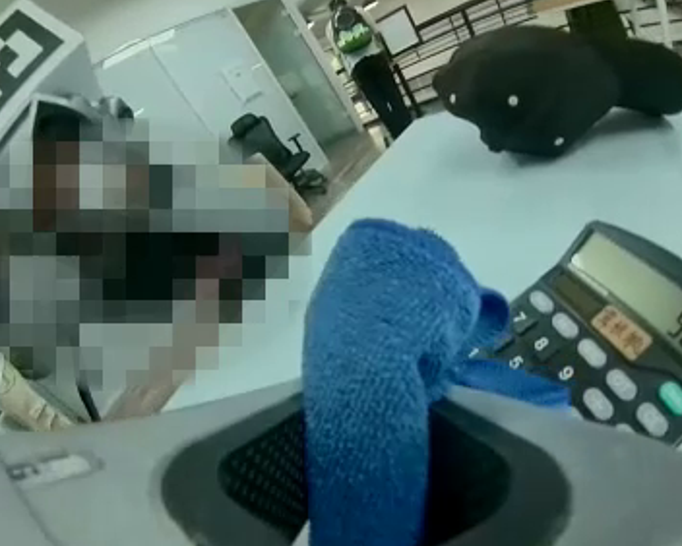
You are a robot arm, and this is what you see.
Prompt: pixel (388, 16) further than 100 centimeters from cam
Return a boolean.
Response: True

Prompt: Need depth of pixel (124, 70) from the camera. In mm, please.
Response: 2161 millimeters

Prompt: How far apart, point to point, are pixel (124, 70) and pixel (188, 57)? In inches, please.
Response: 27 inches

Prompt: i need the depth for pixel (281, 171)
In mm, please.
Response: 2943 millimeters

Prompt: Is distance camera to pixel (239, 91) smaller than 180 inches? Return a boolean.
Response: True

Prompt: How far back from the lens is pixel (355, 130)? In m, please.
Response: 4.25 meters

